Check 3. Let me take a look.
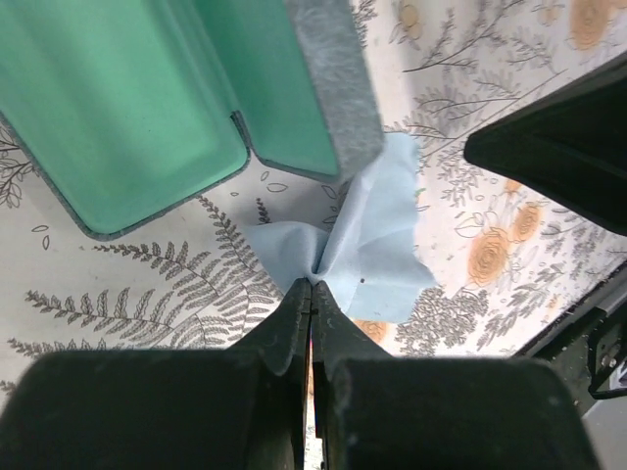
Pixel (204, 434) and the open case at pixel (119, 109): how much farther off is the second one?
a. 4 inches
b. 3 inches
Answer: a
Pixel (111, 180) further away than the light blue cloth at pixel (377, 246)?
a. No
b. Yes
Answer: a
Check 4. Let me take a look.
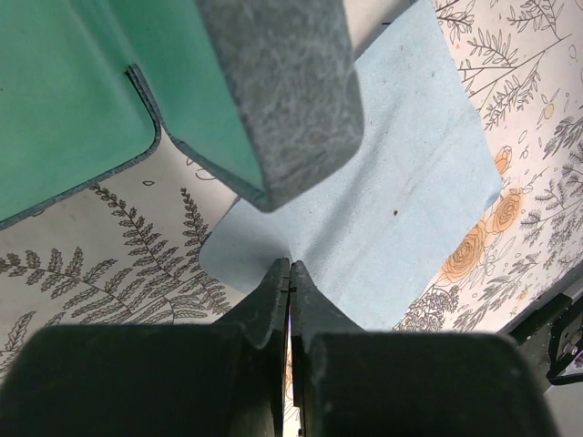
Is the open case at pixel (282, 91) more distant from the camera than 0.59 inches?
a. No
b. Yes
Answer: b
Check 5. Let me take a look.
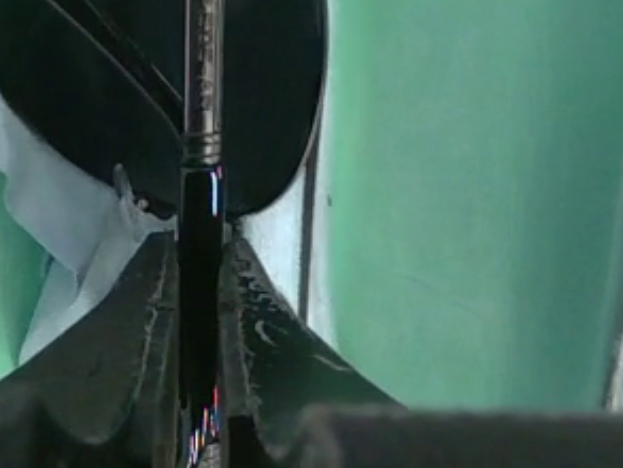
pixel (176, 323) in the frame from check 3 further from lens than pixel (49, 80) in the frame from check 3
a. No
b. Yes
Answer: b
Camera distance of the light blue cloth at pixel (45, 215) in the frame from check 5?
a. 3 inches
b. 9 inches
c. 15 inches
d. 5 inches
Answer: d
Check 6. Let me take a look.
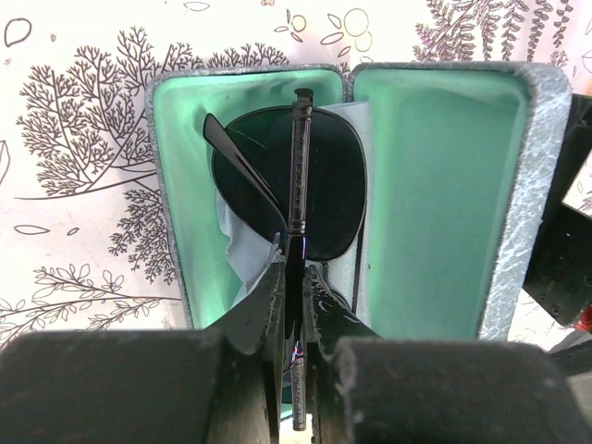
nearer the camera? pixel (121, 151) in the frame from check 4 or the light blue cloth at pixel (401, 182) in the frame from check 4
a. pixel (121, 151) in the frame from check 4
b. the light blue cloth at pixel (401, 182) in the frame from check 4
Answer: a
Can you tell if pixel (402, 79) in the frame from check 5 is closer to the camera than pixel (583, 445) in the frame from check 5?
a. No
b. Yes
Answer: a
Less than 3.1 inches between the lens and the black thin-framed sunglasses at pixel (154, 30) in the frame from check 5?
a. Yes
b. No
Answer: b
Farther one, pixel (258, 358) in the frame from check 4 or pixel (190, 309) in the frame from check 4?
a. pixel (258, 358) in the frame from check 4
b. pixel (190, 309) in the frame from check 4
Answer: b
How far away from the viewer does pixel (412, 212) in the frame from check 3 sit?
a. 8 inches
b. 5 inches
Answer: a
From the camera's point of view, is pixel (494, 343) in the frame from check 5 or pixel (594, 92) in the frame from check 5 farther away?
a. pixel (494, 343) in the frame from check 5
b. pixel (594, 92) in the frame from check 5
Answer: a
